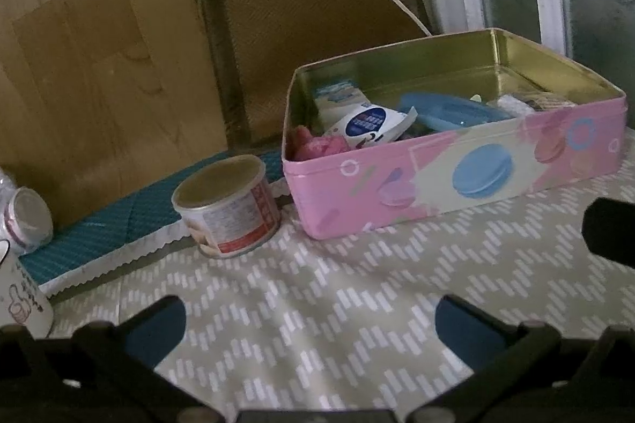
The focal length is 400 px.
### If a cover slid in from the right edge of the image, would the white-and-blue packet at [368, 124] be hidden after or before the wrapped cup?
before

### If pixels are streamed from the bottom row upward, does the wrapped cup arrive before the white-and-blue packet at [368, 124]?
yes

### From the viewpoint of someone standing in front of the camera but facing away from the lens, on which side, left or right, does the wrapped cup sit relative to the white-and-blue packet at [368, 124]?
left

